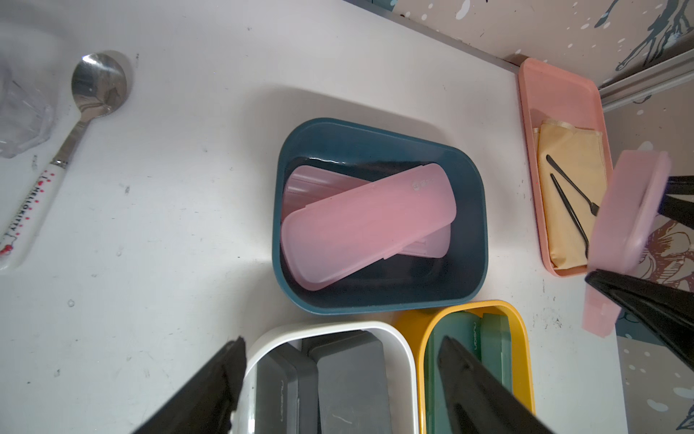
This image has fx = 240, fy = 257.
fingertips to the dark blue tub at x=375, y=135 along approach axis ... 198 millimeters
depth reading for the metal spoon at x=99, y=85 ... 203 millimeters
sideways offset of the dark blue tub at x=375, y=135 from fingertips ... 34 millimeters right
L/R of the metal spoon at x=99, y=85 w.r.t. gripper ... left
